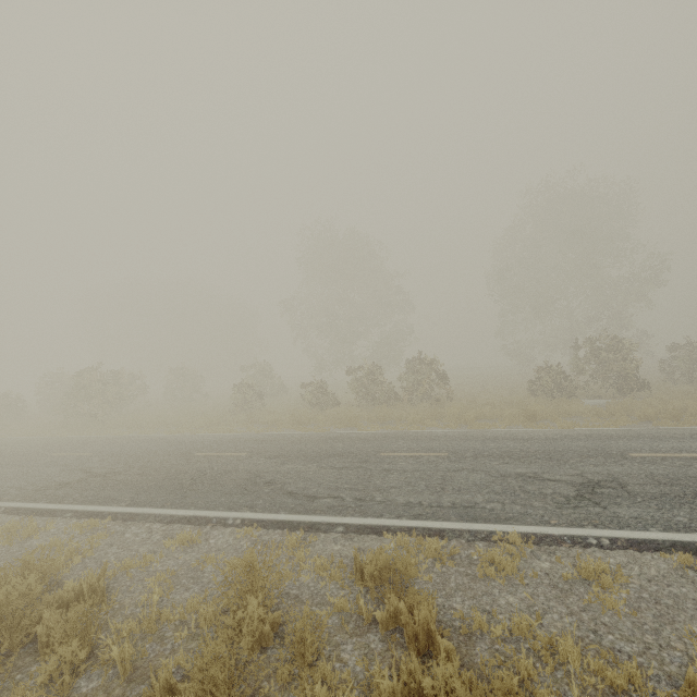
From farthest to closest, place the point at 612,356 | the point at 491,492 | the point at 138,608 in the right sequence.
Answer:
the point at 612,356, the point at 491,492, the point at 138,608

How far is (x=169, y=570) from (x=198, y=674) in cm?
283

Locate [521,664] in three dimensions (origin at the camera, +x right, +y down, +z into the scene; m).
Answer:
(1.59, 2.91, 3.21)

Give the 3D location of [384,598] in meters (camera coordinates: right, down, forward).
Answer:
(0.42, 2.89, 4.03)

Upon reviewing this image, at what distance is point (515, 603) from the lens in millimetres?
3982

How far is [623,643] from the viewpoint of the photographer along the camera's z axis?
337 centimetres

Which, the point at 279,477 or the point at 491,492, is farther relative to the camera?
the point at 279,477

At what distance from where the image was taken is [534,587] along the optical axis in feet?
13.9

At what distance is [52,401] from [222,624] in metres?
31.0

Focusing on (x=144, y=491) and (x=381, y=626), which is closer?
(x=381, y=626)

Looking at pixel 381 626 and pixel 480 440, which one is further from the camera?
pixel 480 440

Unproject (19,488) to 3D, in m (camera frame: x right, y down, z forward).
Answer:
(-8.33, 3.54, 8.81)

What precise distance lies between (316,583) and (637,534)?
4.59 meters

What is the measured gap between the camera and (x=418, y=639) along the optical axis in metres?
3.37

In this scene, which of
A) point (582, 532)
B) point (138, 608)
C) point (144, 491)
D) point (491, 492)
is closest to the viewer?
point (138, 608)

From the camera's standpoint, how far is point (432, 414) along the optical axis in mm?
15344

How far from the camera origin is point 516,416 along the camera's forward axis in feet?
47.7

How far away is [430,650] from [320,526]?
282 centimetres

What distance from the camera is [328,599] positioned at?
4.24 m

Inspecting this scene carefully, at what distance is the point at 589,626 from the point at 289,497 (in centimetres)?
508
